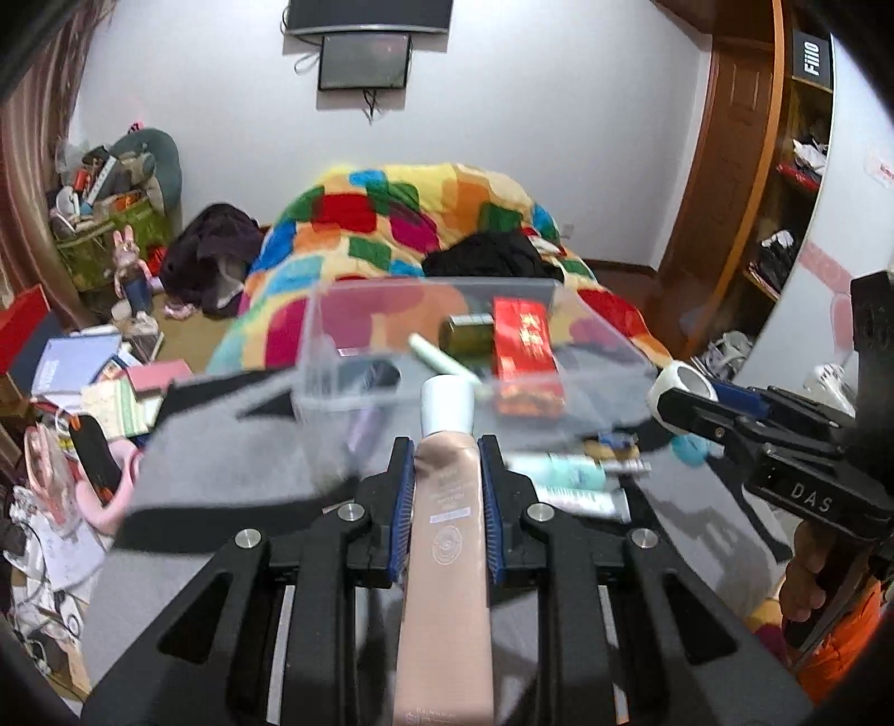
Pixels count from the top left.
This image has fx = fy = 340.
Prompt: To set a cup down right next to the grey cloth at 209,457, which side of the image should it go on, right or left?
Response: left

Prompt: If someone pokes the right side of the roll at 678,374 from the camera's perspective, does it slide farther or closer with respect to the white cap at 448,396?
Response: closer

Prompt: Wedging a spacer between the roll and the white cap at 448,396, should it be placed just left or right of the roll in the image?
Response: left

